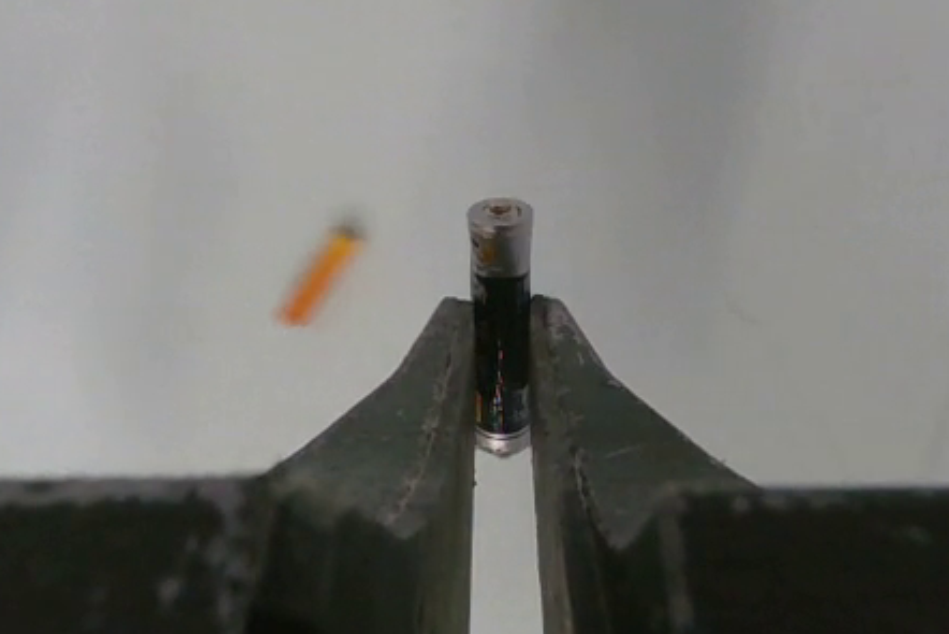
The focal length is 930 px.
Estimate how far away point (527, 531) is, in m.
0.33
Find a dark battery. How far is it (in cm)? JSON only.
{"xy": [503, 301], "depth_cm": 13.4}
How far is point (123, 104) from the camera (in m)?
0.39
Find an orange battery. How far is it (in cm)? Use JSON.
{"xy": [325, 276], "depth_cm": 35.3}
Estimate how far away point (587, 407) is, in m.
0.10
